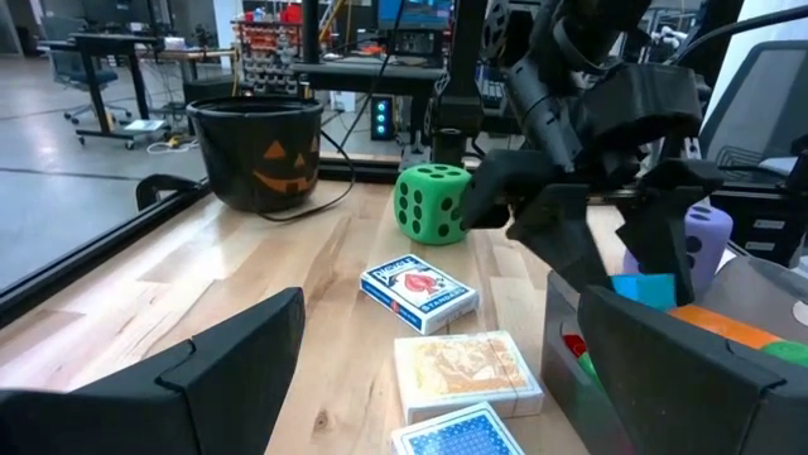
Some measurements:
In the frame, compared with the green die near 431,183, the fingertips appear lower.
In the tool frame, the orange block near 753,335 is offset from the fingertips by 21.1 centimeters to the right, 9.6 centimeters down and 12.5 centimeters forward.
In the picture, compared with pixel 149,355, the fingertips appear higher.
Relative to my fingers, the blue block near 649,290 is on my right.
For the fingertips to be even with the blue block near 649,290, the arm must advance 11.9 centimeters.
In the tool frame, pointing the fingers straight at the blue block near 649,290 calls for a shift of 13.3 centimeters to the right and 6.0 centimeters down.
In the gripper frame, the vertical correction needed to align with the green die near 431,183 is 5.4 centimeters down.
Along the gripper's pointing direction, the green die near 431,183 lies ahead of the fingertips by 36.4 centimeters.
